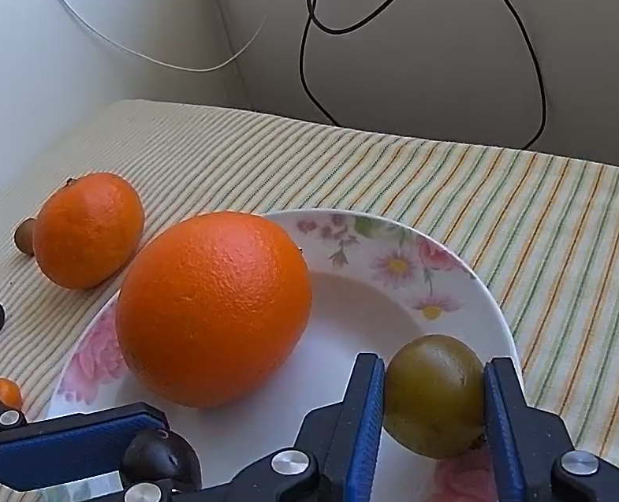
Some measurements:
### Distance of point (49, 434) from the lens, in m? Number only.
0.110

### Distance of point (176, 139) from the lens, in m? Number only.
0.384

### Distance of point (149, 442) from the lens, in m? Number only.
0.117

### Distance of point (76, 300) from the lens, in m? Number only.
0.275

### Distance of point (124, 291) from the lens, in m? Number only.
0.166

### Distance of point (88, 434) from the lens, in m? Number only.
0.116

